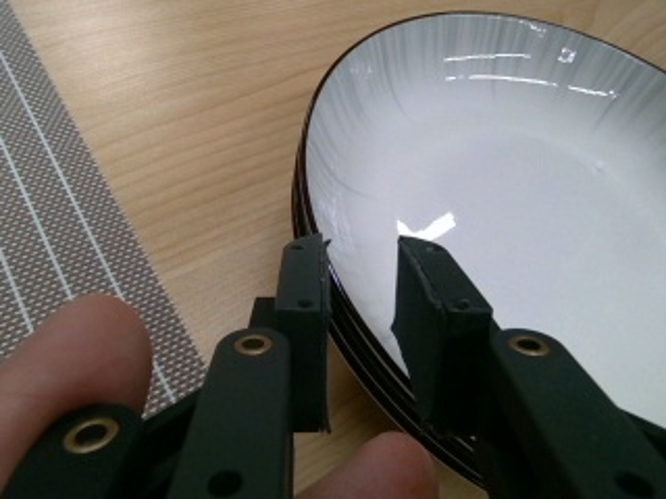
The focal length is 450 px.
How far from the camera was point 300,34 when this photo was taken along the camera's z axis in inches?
9.25

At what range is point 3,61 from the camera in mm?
179

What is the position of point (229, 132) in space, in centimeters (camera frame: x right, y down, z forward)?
(-4.3, -4.9, 18.7)

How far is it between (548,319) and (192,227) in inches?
4.96

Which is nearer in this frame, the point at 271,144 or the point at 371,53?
the point at 371,53

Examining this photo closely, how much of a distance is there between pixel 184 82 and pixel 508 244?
5.96 inches

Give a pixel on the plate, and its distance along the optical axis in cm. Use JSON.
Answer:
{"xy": [556, 208], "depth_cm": 17.9}

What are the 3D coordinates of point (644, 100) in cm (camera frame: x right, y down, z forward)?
(12.5, -6.0, 18.4)

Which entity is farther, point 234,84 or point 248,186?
point 234,84

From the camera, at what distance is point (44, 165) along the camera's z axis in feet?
0.516

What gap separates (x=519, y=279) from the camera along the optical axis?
6.35 inches

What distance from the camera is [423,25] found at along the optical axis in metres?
0.171

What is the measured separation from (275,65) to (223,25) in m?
0.037

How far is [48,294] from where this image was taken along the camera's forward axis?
0.439 feet

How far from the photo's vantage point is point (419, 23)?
170 mm

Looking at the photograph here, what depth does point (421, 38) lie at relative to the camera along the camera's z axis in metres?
0.172

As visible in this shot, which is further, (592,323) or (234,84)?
(234,84)

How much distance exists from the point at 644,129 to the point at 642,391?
4.14 inches
